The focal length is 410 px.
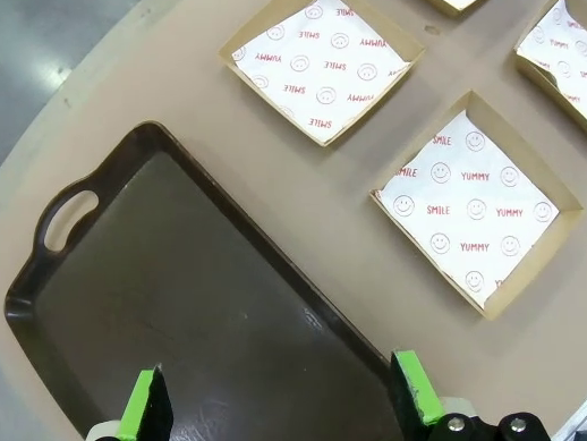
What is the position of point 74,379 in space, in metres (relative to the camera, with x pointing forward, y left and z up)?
(0.373, 0.236, -0.169)

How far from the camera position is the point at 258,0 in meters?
0.395

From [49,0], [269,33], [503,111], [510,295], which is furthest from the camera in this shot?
[49,0]

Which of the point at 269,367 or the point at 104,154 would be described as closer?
the point at 269,367

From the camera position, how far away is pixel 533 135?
1.083 ft

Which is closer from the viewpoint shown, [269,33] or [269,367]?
[269,367]

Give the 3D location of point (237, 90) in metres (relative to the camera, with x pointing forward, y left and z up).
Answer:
(0.383, 0.054, 0.127)

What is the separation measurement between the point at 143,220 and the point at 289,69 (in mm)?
202

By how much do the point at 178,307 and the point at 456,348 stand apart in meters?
0.251

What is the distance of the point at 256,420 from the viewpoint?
1.103 feet

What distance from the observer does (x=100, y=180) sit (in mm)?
380

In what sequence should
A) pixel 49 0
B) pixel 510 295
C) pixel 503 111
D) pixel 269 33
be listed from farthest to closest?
pixel 49 0, pixel 269 33, pixel 503 111, pixel 510 295

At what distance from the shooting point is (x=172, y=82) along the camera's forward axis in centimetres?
39.8

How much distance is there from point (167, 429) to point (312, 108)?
1.013ft

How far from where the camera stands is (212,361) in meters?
0.349

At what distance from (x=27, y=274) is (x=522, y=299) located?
1.639 ft

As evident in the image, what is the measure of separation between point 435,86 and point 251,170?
188mm

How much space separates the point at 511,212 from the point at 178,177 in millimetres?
308

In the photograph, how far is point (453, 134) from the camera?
0.343 m

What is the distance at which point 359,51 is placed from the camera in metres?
0.366

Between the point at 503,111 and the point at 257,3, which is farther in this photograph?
the point at 257,3

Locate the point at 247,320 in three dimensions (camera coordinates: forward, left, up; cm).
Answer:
(34.9, 4.0, -8.7)

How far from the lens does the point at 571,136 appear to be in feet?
1.060
